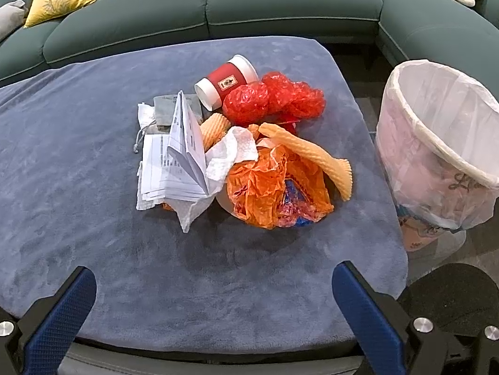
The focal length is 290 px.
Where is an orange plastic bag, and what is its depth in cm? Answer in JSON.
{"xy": [270, 191], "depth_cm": 27.2}
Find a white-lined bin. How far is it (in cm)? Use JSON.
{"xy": [450, 139], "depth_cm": 39.4}
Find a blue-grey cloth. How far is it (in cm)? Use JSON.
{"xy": [45, 180], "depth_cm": 42.6}
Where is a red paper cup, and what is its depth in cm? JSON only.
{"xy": [227, 79], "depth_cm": 42.1}
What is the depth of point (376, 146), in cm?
39.8
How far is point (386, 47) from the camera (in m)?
0.875
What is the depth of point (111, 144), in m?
0.449
